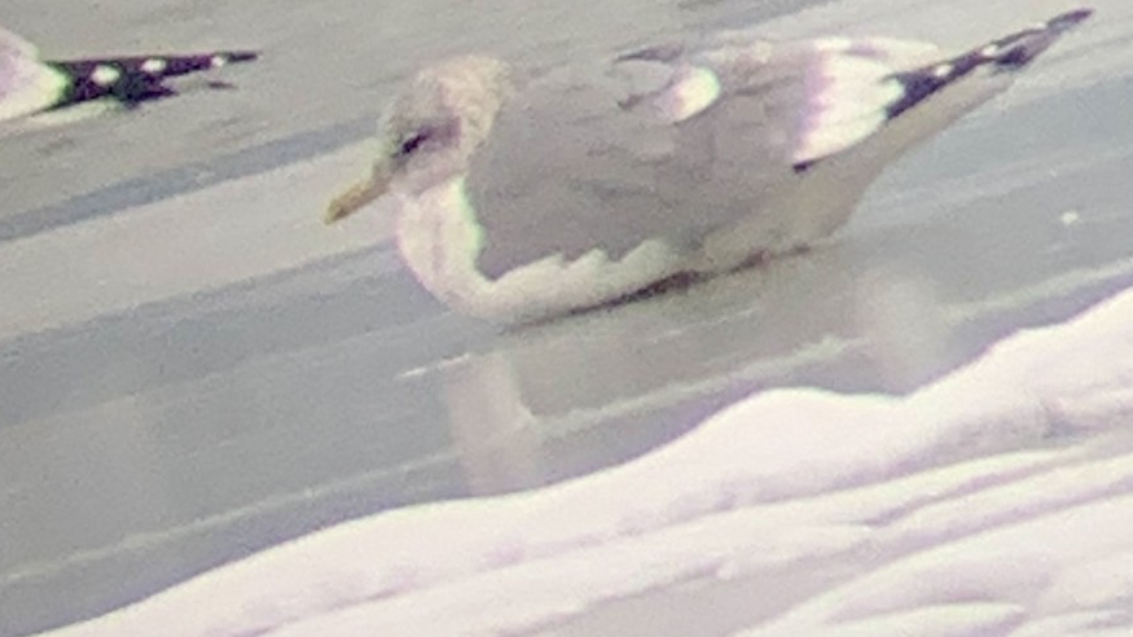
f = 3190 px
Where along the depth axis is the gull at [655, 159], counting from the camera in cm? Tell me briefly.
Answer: About 178 cm from the camera.
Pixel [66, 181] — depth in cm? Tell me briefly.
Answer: The depth is 182 cm.
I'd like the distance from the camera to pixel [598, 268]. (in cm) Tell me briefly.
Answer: 179 cm.
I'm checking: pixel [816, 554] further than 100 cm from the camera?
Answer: Yes.
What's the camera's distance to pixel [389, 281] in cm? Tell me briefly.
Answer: Around 181 cm.
